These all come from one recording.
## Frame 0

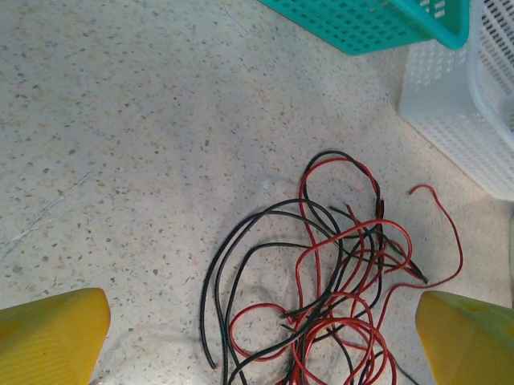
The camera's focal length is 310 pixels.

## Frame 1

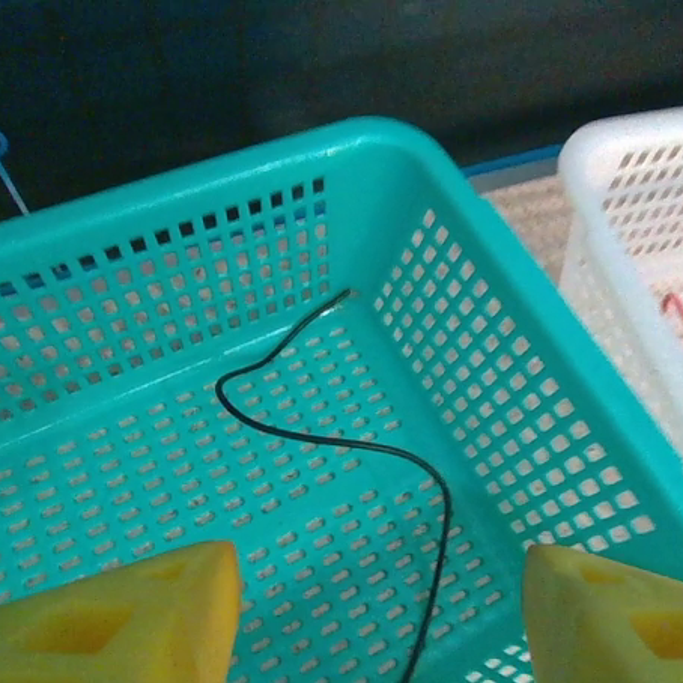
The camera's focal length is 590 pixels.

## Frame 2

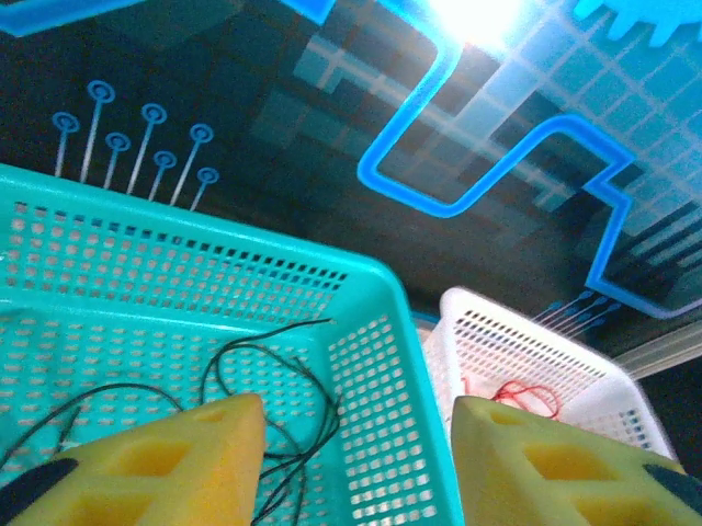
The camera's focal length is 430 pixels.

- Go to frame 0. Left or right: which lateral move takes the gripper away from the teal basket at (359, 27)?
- left
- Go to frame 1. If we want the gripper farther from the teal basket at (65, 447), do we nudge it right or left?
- right
